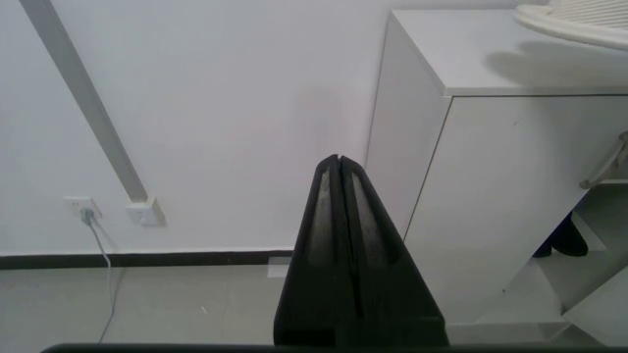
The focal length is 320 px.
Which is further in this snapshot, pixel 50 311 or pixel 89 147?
pixel 50 311

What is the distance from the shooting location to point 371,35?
1.736 feet

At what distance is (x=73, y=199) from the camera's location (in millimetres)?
773

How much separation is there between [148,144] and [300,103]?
328mm

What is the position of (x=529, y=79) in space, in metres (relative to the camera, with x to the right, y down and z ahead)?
(0.206, -0.095, 0.306)

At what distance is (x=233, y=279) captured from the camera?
943 millimetres

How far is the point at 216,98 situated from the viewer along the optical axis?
1.959 feet

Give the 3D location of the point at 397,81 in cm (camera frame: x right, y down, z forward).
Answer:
(12.0, -13.9, 45.6)

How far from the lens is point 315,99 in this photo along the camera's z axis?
604 mm

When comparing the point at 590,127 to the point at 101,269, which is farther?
the point at 101,269

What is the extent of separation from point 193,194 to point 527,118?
678 millimetres

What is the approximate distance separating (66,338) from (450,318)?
93.6 centimetres

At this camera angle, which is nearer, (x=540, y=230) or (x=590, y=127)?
(x=590, y=127)

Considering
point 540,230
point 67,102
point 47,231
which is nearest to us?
point 540,230

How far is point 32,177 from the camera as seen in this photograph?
28.50 inches

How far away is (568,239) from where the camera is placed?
0.652 m

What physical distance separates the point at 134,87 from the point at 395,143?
0.467 m

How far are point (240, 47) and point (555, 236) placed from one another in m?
0.715

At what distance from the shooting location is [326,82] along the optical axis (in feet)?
1.908

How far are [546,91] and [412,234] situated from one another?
0.233 m

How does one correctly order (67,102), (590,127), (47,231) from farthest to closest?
(47,231) > (67,102) > (590,127)

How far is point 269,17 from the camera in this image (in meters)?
0.507

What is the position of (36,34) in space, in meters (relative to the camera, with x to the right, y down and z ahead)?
(-0.438, -0.230, 0.509)
